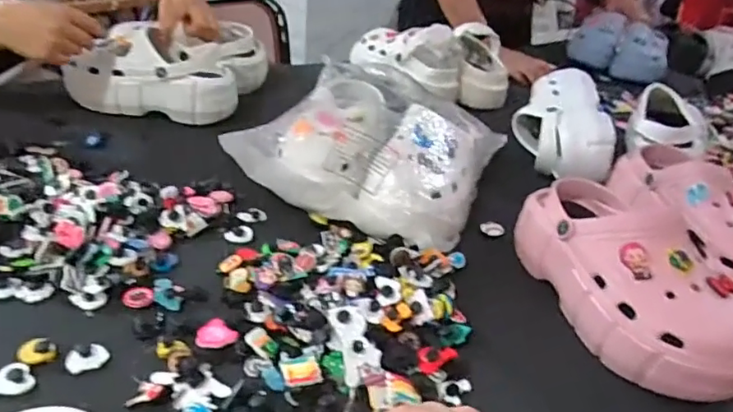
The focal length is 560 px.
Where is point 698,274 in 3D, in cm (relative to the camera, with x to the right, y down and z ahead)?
(28.8, 5.9, 48.1)

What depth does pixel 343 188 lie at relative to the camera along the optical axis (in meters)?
0.617

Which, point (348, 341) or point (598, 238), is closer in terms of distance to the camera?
point (348, 341)

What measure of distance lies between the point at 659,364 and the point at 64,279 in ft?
1.674

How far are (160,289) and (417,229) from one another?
258 mm

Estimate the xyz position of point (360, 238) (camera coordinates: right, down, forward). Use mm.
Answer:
(-7, 35, 600)

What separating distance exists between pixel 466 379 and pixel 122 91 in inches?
24.52

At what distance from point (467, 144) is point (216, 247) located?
1.061ft

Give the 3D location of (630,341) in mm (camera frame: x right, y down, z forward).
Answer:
(222, 114, 466)

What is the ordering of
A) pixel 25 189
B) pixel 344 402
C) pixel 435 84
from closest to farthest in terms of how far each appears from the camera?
1. pixel 344 402
2. pixel 25 189
3. pixel 435 84

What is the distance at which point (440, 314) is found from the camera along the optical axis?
1.674ft

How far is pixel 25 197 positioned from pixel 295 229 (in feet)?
0.935

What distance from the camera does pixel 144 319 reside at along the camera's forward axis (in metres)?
0.475

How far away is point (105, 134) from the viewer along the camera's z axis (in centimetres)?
75.6

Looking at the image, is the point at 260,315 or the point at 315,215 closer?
the point at 260,315

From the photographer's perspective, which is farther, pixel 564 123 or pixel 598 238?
pixel 564 123

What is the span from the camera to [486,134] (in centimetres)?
75.8

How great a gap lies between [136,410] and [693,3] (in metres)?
2.701

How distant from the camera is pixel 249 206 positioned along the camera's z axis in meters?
0.667

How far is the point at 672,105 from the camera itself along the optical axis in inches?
33.31

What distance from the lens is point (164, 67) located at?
0.784m

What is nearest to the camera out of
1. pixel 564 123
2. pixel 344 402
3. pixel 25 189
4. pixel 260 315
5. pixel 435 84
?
pixel 344 402

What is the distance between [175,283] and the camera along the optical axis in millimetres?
517
